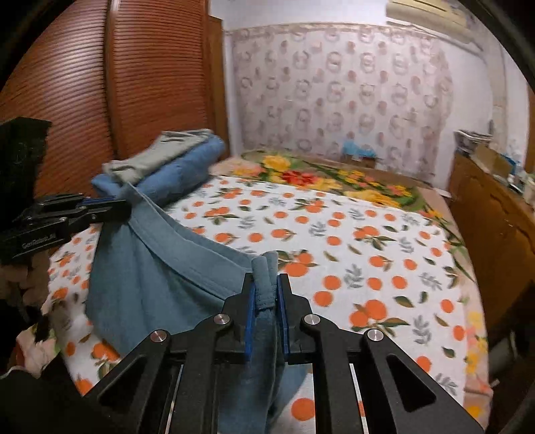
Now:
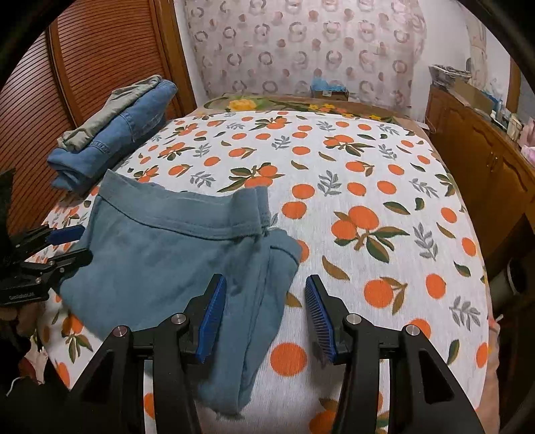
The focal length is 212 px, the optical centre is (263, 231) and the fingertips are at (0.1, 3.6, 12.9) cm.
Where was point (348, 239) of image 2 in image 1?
[361, 327]
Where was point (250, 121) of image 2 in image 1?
[291, 199]
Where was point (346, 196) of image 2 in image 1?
[365, 290]
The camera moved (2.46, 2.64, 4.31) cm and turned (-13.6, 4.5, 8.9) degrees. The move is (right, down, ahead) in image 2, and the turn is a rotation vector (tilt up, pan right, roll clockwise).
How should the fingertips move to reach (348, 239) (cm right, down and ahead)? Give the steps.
Same point in image 1: (361, 327)
Lens distortion: too large to triangulate
Depth by eye ~ 14.2 cm
Right of the camera ~ 6.1 cm
Down from the camera ~ 0.6 cm
From the fingertips = (right, down, depth) - fingertips = (6.1, 0.6, 14.2) - (0.1, 3.6, 12.9) = (6.0, -3.0, 1.3) cm
If I closed now, would that point be between the fingertips? no
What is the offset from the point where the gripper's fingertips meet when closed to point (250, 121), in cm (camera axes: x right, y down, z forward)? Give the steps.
Same point in image 1: (291, 199)
Lens distortion: too large to triangulate
Depth by eye ~ 29.8 cm
Right of the camera ~ -2.0 cm
Down from the camera ~ -17.1 cm
From the fingertips = (right, down, depth) - fingertips = (-2.0, -17.1, 29.8) - (0.1, 3.6, 12.9) = (-2.1, -20.7, 16.9) cm
If I closed now, would that point be between the fingertips? no
